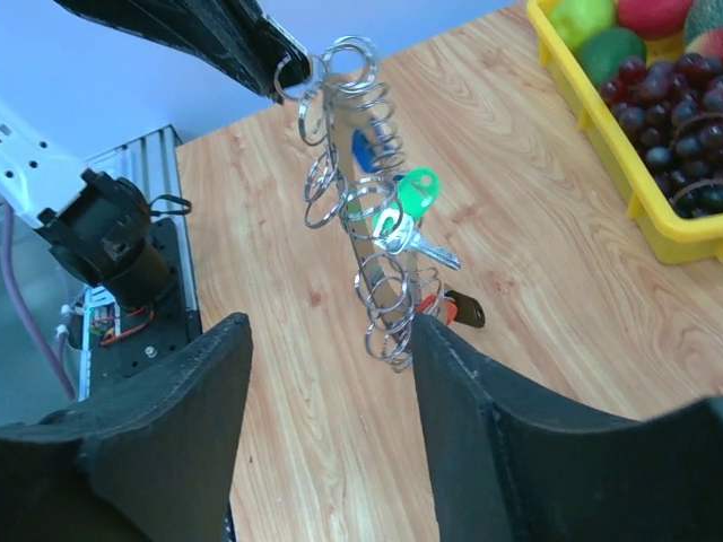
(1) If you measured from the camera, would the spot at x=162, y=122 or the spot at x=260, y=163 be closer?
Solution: The spot at x=260, y=163
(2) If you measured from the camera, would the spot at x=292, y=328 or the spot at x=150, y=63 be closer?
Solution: The spot at x=292, y=328
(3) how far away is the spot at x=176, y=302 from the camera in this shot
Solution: 48.8 cm
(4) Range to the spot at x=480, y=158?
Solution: 52.6 cm
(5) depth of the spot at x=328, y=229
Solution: 51.5 cm
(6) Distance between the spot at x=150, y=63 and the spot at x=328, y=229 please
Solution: 36.7 cm
